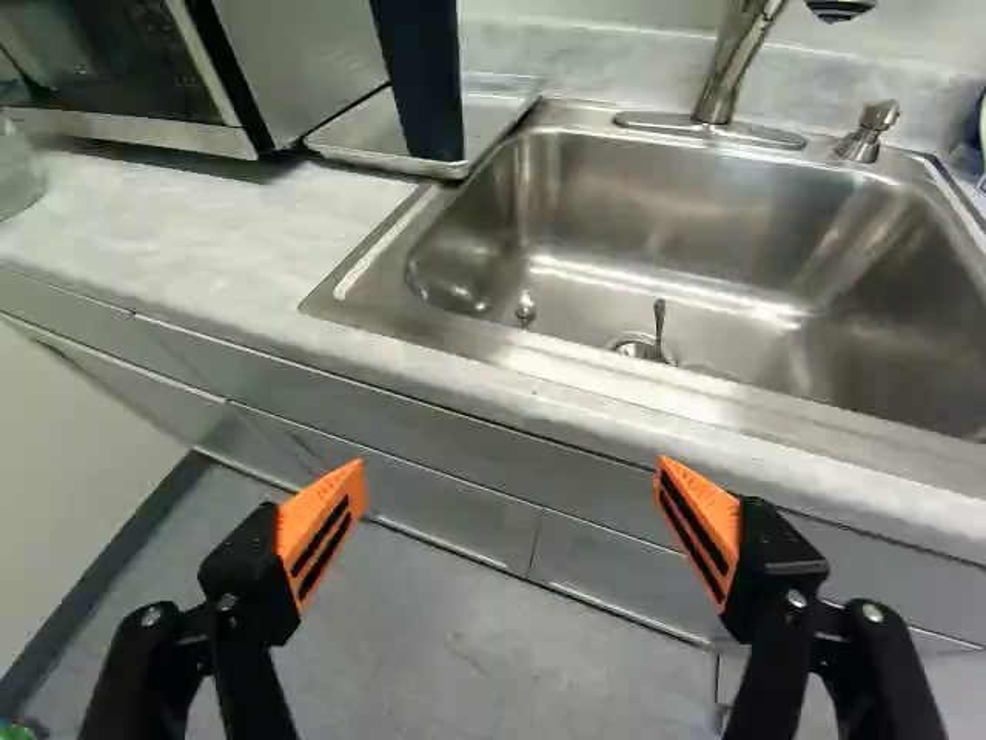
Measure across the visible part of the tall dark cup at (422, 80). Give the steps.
True span ≈ 7.4 cm
Opposite edges: (390, 82), (459, 78)
Span in the image = √((459 − 390)² + (82 − 78)²) = 69 px
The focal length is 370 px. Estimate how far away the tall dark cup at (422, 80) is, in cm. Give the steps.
Depth = focal length × true span / span in the image = 370 × 7.4 / 69 = 39.7 cm
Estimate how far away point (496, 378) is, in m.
0.27
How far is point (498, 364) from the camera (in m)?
0.28
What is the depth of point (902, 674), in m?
0.08
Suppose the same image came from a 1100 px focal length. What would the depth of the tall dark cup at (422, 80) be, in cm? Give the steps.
Depth = focal length × true span / span in the image = 1100 × 7.4 / 69 = 118.0 cm
